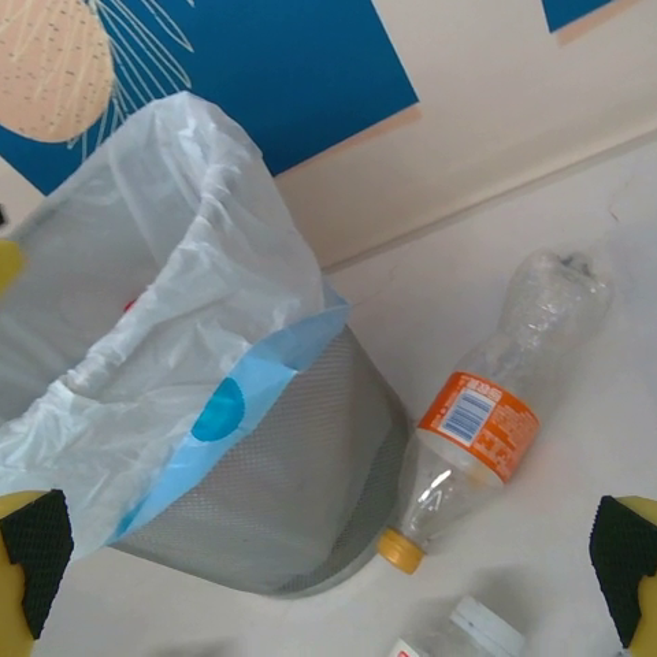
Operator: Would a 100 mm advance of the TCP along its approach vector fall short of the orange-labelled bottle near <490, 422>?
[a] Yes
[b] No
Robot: a
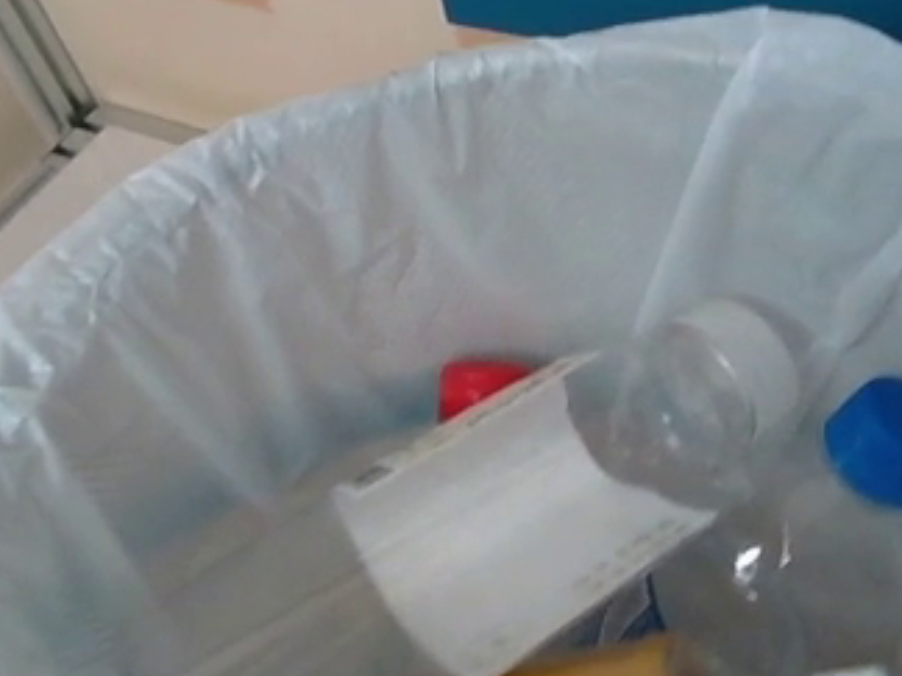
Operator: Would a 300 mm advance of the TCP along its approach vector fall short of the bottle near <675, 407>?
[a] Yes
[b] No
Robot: b
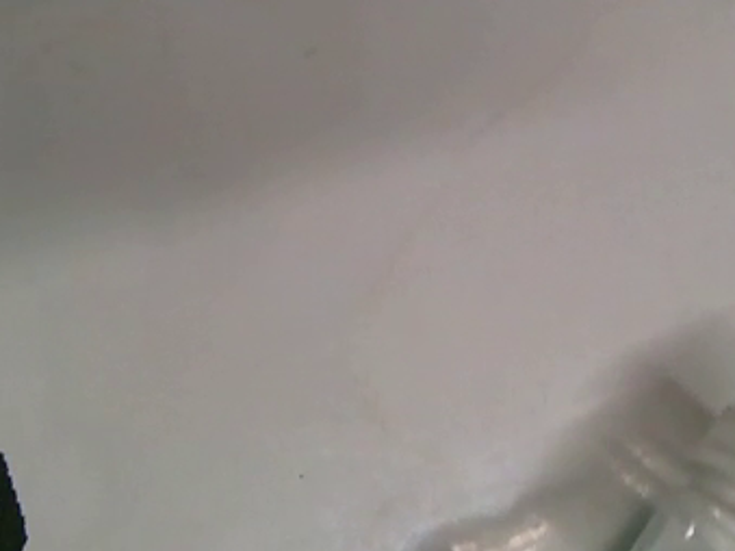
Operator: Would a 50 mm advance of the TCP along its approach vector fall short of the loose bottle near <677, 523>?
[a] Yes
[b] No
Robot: a
